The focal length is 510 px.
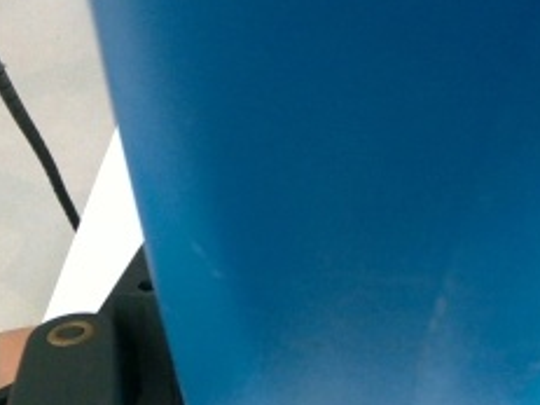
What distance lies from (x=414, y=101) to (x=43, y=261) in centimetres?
85.9

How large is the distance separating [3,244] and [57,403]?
0.858m

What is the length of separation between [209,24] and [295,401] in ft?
0.145

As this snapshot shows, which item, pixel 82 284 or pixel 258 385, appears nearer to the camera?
pixel 258 385

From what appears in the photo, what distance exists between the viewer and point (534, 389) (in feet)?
0.194

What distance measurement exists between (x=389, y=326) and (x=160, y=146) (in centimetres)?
2.8

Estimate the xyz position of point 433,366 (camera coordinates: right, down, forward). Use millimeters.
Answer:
(17, 17, 53)

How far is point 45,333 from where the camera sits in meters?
0.074

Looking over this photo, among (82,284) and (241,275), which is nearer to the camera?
(241,275)

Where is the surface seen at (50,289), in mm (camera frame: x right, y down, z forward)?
(-333, 132, 774)

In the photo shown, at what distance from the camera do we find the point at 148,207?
51mm

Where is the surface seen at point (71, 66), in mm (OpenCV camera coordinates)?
(-431, -294, 1118)

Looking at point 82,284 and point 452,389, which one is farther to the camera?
point 82,284

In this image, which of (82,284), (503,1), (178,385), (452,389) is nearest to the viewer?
(503,1)

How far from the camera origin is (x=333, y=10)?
0.032 m

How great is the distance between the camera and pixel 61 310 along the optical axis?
301mm

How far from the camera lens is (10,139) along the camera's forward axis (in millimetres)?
974

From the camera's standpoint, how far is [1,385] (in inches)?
11.86

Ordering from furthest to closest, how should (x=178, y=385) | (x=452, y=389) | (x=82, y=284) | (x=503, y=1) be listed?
(x=82, y=284) > (x=178, y=385) > (x=452, y=389) > (x=503, y=1)

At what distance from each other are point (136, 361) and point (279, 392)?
3.1 cm

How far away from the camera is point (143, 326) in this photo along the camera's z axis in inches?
3.16

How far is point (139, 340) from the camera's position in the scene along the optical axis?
0.080 meters
